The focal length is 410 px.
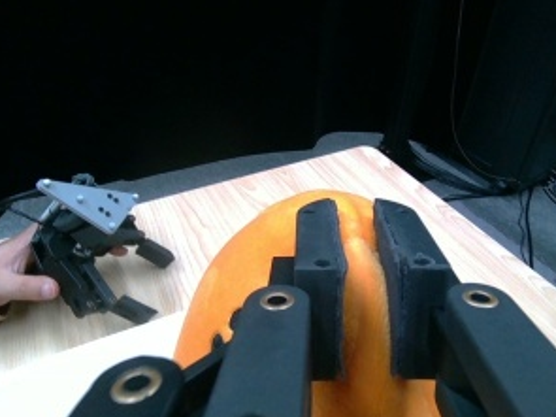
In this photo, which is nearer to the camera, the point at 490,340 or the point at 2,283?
the point at 490,340

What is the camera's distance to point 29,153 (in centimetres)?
127.9

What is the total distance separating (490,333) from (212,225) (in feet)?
1.664

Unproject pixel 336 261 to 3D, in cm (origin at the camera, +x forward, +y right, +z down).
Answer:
(8.0, 1.2, 1.0)

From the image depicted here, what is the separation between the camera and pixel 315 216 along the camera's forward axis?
106 millimetres

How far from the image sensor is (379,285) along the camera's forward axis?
88 mm

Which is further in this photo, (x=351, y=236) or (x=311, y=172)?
(x=311, y=172)

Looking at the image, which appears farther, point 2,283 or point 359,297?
point 2,283

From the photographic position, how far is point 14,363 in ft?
1.324

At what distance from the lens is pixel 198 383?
0.066 meters

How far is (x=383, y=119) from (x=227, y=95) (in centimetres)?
75.4

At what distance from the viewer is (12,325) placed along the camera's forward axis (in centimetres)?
43.6

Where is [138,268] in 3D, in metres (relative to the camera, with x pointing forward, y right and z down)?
(0.496, -0.162, 0.071)

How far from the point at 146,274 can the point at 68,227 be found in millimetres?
126

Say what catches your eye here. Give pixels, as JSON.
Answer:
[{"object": "orange plush toy", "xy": [244, 261]}]

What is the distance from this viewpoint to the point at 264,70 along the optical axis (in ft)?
4.695

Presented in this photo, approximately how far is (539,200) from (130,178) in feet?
5.295

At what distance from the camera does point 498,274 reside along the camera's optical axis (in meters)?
0.483
